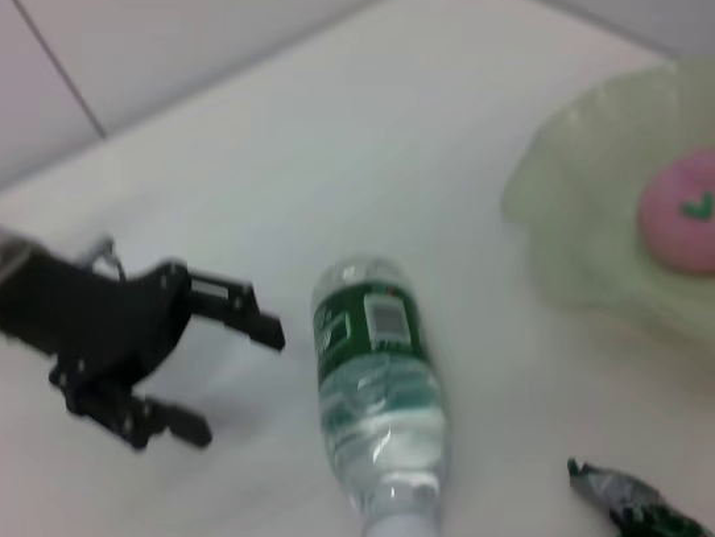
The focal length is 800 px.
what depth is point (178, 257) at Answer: 592 mm
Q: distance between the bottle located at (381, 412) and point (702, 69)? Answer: 285 mm
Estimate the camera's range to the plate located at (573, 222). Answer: 445 mm
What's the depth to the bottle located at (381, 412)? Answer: 359 mm
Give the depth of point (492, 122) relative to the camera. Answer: 594 mm
